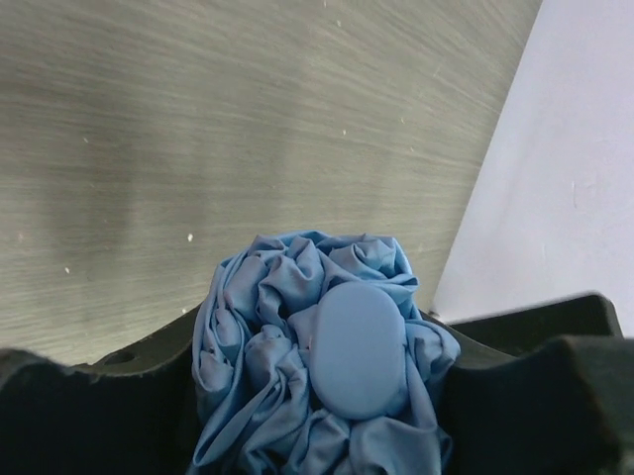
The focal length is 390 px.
Prompt: Longest side of the oval blue cap — how long?
[a] 1.6 centimetres
[b] 4.7 centimetres
[c] 2.8 centimetres
Response: c

Prompt: 4 centimetres: is the oval blue cap wider than that?
[a] Yes
[b] No
Response: b

Prompt: I'd like the distance from the camera to the fabric.
[a] 3.7 centimetres
[b] 0.9 centimetres
[c] 7.4 centimetres
[d] 1.9 centimetres
Response: c

